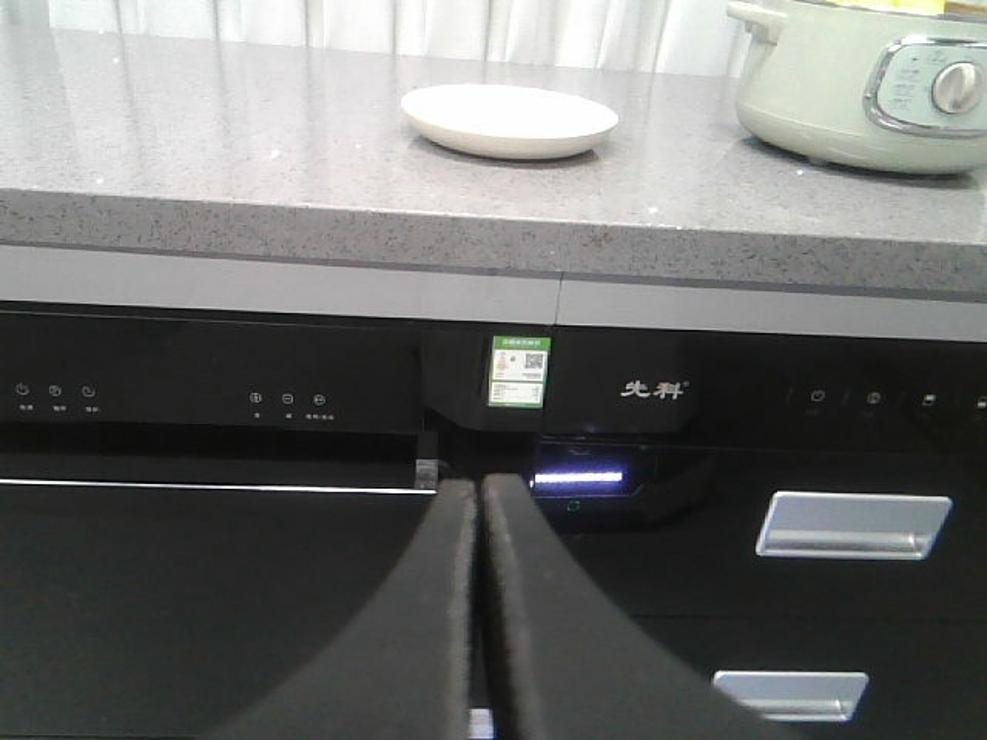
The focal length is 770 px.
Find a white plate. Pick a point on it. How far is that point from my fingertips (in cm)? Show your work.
Where the fingertips would meet: at (475, 530), depth ≈ 12.0 cm
White plate: at (512, 119), depth ≈ 75.0 cm
Forward = object depth - fingertip depth = 75.0 - 12.0 = 63.0 cm
Right of the fingertips ≈ 3.8 cm
Down from the fingertips ≈ -24.4 cm
Distance = √(forward² + right² + down²) = √(63.0² + 3.8² + (-24.4)²) = 67.7 cm
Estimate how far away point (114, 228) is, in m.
0.521
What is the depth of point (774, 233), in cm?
53.4
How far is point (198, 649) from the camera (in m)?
0.719
